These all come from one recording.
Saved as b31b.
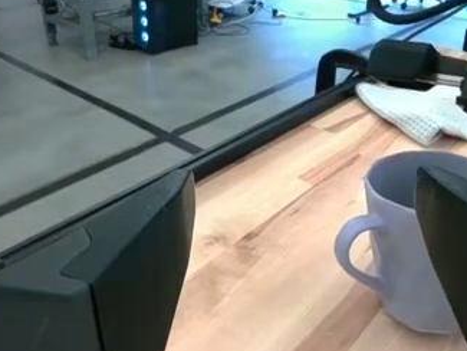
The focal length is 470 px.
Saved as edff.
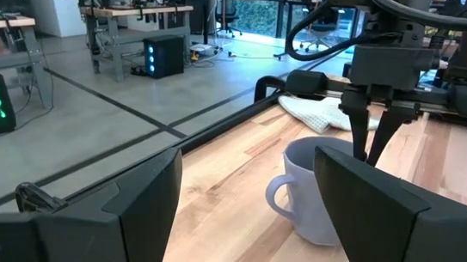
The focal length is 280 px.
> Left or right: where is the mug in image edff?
Right
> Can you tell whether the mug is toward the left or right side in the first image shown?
Right
